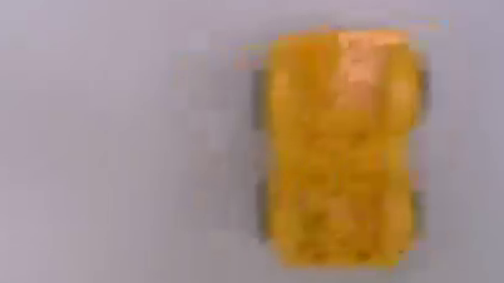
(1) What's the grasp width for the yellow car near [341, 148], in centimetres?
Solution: Around 5.1 centimetres, I'd say.
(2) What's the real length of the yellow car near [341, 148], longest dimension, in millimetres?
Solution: Somewhere around 89 millimetres.
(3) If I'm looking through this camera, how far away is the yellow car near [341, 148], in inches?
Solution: Depth: 7.1 inches.
